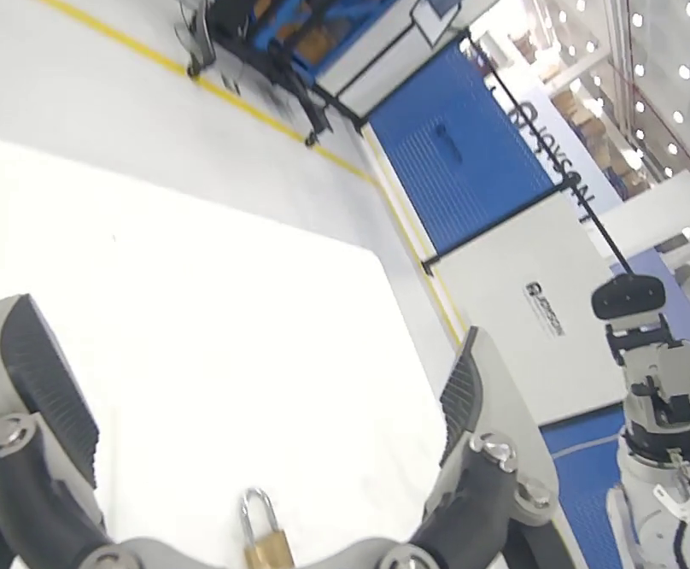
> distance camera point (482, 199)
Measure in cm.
Looks like 312.1 centimetres.
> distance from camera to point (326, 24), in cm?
Around 266.5 centimetres.
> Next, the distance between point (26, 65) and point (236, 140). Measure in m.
Around 0.960 metres, point to point.
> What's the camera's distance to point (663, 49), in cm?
Approximately 648.9 centimetres.
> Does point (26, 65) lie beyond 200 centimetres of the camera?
no
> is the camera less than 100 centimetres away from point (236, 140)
no
